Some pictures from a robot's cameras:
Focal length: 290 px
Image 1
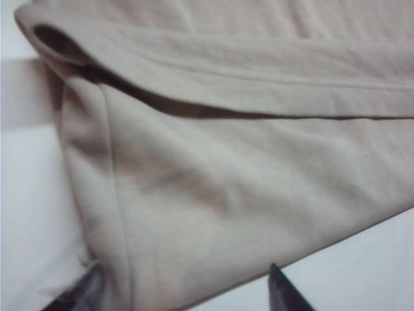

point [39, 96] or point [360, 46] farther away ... point [360, 46]
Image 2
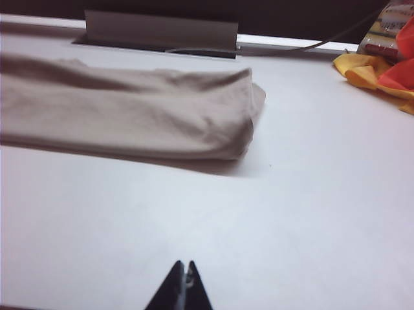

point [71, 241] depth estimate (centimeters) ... 24
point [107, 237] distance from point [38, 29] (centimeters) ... 71
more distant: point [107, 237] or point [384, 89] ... point [384, 89]
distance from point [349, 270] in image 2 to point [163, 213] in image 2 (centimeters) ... 17
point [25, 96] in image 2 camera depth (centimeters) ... 43
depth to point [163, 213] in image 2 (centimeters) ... 28
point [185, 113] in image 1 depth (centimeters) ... 15
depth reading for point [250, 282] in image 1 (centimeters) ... 15
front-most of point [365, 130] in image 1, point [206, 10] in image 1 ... point [206, 10] in image 1
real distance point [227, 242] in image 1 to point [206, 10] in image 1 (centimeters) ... 12
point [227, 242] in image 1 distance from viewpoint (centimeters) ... 14
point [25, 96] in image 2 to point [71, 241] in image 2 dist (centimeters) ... 29
